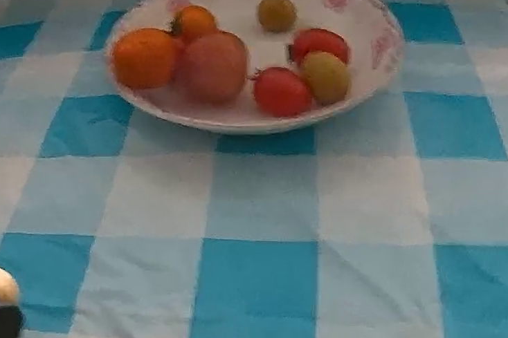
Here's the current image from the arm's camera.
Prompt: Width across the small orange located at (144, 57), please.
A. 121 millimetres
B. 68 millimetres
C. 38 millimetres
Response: C

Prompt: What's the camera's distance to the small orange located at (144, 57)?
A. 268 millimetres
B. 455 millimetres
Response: A

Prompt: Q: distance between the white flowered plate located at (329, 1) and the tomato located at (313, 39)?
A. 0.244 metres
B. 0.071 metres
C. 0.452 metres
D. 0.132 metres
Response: B

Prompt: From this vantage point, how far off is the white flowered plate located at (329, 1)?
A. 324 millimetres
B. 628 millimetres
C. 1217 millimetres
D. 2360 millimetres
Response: A

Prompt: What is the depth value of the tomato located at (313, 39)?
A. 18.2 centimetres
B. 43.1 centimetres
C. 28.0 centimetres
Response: C

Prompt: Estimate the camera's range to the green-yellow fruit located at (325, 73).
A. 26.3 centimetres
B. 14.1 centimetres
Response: A

